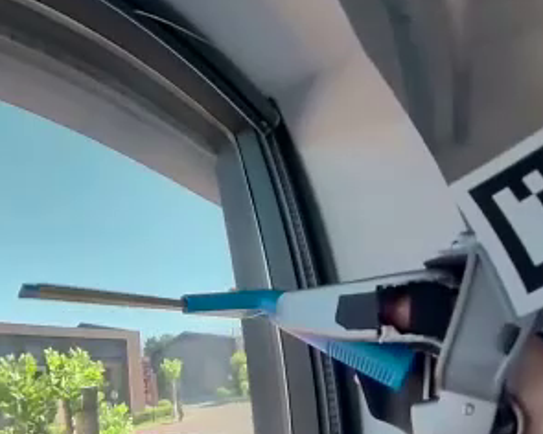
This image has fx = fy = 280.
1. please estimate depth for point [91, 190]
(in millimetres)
Approximately 434 mm
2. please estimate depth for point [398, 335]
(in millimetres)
Approximately 132 mm
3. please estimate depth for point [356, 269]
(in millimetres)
Approximately 569 mm
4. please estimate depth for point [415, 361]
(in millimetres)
Approximately 139 mm
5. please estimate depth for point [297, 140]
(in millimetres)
Approximately 710 mm
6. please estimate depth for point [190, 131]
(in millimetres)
Approximately 701 mm
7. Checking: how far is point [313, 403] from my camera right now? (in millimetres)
Approximately 434 mm
